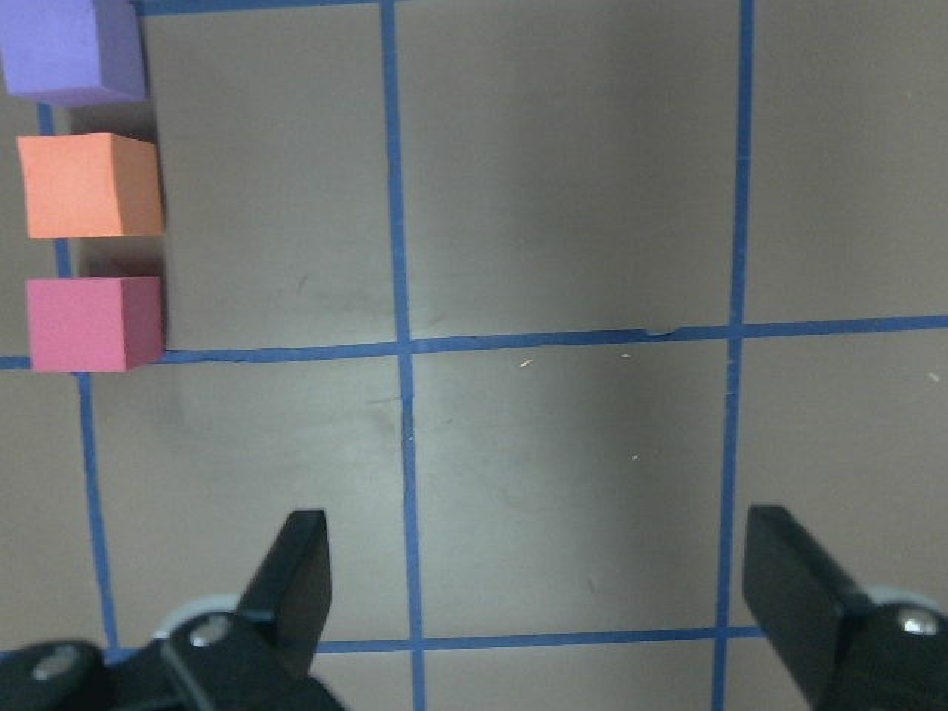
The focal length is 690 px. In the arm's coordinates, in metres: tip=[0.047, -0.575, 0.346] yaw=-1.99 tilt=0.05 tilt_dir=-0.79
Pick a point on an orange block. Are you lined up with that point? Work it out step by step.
Orange block: pixel (91, 184)
Going straight down, the gripper lands at: (505, 330)
Gap right in the picture ~ -0.253 m
Gap up in the picture ~ 0.104 m
Picture right, in the arm's axes = (cos(yaw), sin(yaw)) = (cos(-1.99), sin(-1.99)) = (-0.407, -0.913)
Picture up, in the arm's axes = (-sin(yaw), cos(yaw)) = (0.913, -0.407)
Move = gap right * picture right + gap up * picture up = -0.253 * (-0.407, -0.913) + 0.104 * (0.913, -0.407) = (0.198, 0.189) m
Goal = tip + move = (0.047, -0.575) + (0.198, 0.189) = (0.245, -0.386) m
Distance to move = sqrt(0.198**2 + 0.189**2) = 0.274 m
Lined up (within 0.02 m)? 0.274 >= 0.02, so no
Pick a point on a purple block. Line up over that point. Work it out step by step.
Purple block: pixel (70, 51)
Going straight down, the gripper lands at: (505, 330)
Gap right in the picture ~ -0.257 m
Gap up in the picture ~ 0.181 m
Picture right, in the arm's axes = (cos(yaw), sin(yaw)) = (cos(-1.99), sin(-1.99)) = (-0.407, -0.913)
Picture up, in the arm's axes = (-sin(yaw), cos(yaw)) = (0.913, -0.407)
Move = gap right * picture right + gap up * picture up = -0.257 * (-0.407, -0.913) + 0.181 * (0.913, -0.407) = (0.270, 0.161) m
Goal = tip + move = (0.047, -0.575) + (0.270, 0.161) = (0.317, -0.414) m
Distance to move = sqrt(0.270**2 + 0.161**2) = 0.314 m
Lined up before moving (within 0.02 m)? 0.314 >= 0.02, so no
